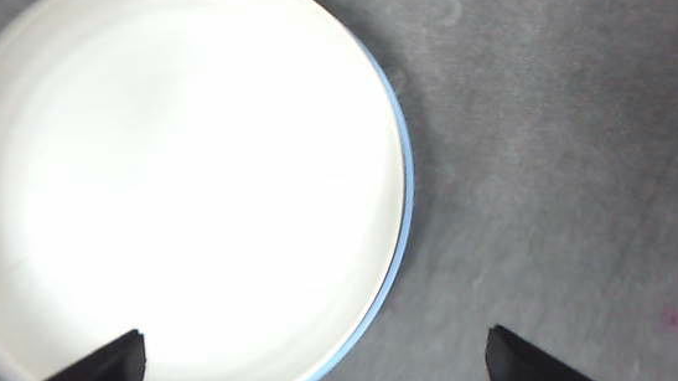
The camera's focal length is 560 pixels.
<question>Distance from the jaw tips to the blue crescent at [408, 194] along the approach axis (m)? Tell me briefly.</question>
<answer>The approach-axis offset between the TCP and the blue crescent at [408, 194] is 0.119 m.</answer>
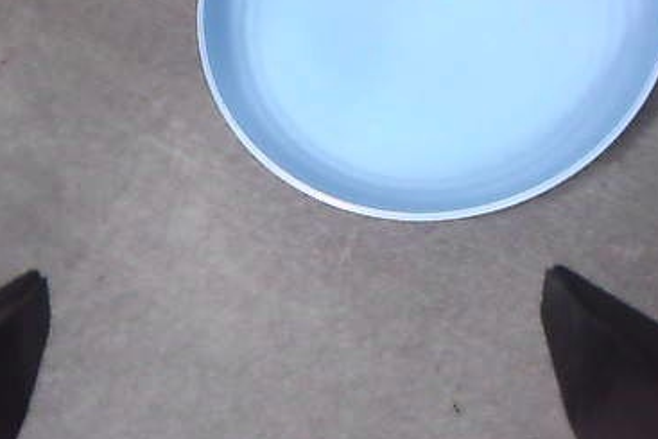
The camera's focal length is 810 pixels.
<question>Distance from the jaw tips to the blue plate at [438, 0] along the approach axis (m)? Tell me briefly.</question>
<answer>The approach-axis offset between the TCP and the blue plate at [438, 0] is 0.249 m.</answer>
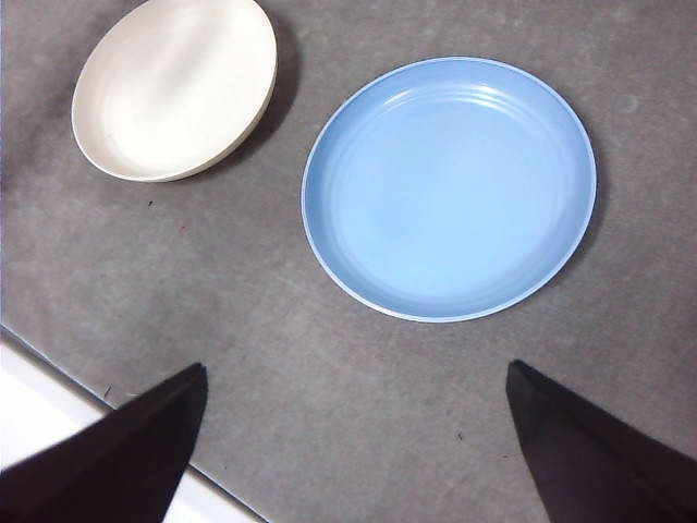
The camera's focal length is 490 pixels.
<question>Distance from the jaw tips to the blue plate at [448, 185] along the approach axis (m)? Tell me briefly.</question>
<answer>The approach-axis offset between the TCP and the blue plate at [448, 185] is 0.250 m.</answer>
